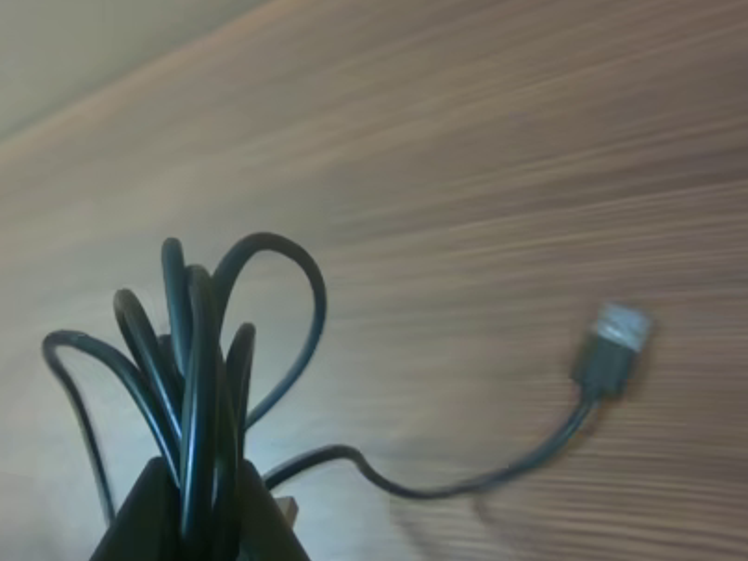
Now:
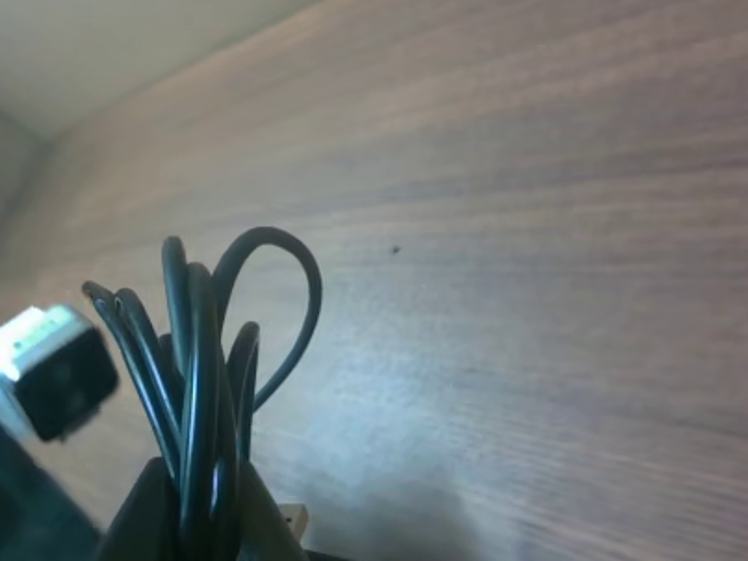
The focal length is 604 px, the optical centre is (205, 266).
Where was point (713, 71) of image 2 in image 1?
[394, 155]
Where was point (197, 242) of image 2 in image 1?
out of view
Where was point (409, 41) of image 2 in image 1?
[177, 128]
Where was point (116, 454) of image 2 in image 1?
out of view
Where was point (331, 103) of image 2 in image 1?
[113, 185]
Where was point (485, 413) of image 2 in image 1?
hidden
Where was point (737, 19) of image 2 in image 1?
[406, 114]
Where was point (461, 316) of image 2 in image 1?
hidden
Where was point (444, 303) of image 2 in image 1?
hidden
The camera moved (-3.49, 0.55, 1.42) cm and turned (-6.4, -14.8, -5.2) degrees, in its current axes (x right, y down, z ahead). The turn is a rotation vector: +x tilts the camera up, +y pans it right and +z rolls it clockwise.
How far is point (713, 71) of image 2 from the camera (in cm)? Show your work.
Same point in image 1: (394, 155)
Lens distortion: too large to triangulate
Estimated depth ≈ 24.2 cm
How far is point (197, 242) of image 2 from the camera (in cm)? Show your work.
Same point in image 1: out of view, so can't triangulate
Estimated depth ≈ 48.3 cm
